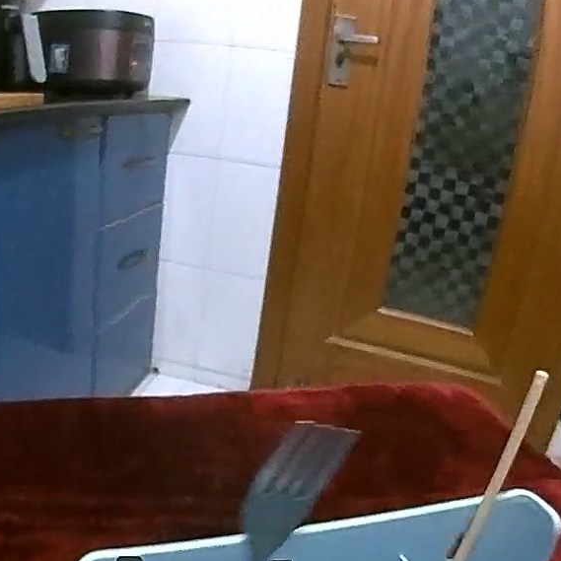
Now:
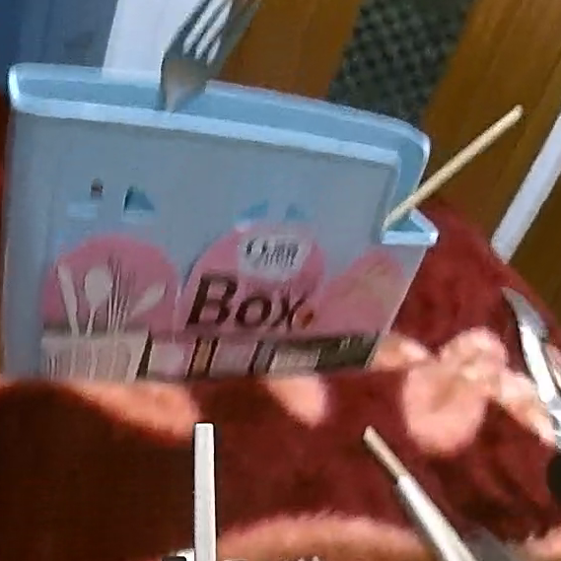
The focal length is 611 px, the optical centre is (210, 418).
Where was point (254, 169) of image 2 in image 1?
out of view
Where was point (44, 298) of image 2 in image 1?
out of view
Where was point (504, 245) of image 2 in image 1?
out of view
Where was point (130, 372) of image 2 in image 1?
out of view
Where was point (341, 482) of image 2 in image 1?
out of view
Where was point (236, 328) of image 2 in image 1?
out of view
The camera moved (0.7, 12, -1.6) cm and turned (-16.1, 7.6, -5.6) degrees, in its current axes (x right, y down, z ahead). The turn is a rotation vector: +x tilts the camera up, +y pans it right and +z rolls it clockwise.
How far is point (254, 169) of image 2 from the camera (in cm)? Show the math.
In image 1: out of view, so can't triangulate
Estimated depth: about 19.9 cm
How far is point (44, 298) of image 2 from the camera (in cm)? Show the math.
In image 1: out of view, so can't triangulate
Estimated depth: about 21.5 cm
